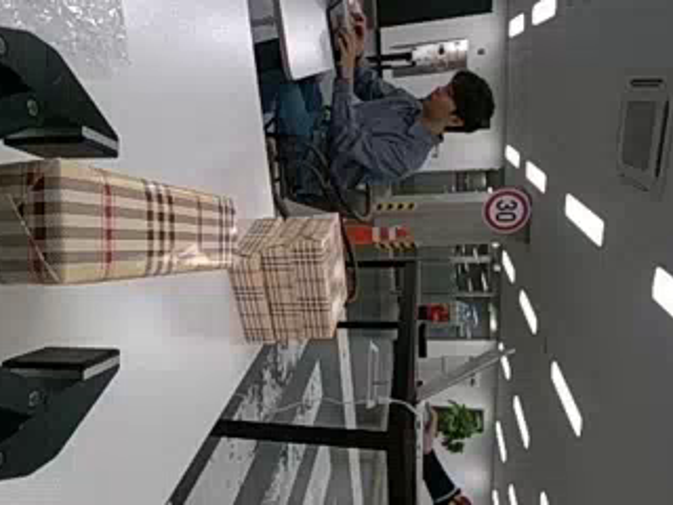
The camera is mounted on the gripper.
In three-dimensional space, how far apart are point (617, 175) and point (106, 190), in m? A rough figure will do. About 4.70 m apart.
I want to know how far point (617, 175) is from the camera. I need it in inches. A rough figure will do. 160 in or so.
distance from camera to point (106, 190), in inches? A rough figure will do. Maybe 5 in.
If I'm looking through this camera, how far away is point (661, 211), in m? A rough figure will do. Depth: 3.37 m.
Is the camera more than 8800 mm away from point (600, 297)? no
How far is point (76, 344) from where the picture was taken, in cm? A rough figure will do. 24 cm, roughly.
